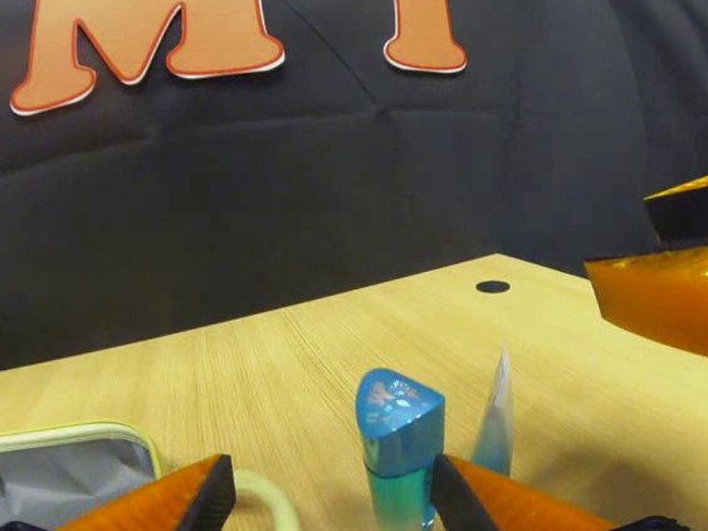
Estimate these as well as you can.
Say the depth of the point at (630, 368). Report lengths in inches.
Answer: The camera is 13.7 in from the point at (630, 368).
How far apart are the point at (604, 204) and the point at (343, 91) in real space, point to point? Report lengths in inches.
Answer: Close to 27.2 in.
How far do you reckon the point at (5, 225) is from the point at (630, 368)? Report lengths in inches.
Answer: approx 32.4 in
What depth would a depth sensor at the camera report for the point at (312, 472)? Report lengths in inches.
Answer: 10.8 in from the camera.
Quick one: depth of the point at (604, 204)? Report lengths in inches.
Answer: I'd estimate 33.1 in.
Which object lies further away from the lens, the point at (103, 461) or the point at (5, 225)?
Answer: The point at (5, 225) is the more distant one.
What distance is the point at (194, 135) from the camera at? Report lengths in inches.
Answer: 19.8 in.
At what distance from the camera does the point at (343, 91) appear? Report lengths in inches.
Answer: Looks like 22.4 in.
